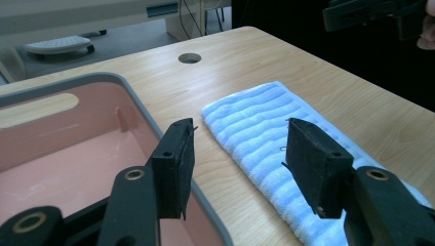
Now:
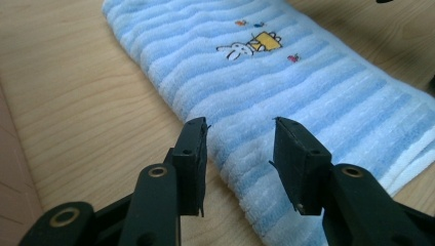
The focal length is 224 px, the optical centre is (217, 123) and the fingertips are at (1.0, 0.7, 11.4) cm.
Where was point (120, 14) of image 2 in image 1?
[216, 120]
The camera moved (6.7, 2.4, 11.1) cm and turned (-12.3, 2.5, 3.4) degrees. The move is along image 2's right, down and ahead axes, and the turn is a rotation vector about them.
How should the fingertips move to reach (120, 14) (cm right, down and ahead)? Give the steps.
Match in image 1: (216, 120)
Lens distortion: small
Without the rotation = (216, 120) rotated by (12.3, -2.5, -3.4) degrees = (204, 71)
Shift in x = 204 - 120 = 84 px
Pixels from centre = 204 - 217 = -13 px
Depth = (focal length * move right - pixels from centre * move ahead) / shift = (224 * 6.7 - (-13) * 11.1) / 84 = (1500.8 - (-144.3)) / 84 = 1645.1 / 84 = 19.6 cm
Right of the camera ~ -8.6 cm
Down from the camera ~ -9.6 cm
From the fingertips = (right, down, depth) - fingertips = (-8.6, -9.6, 19.6) - (1.0, 0.7, 11.4) = (-9.6, -10.3, 8.2) cm
Between the fingers? no
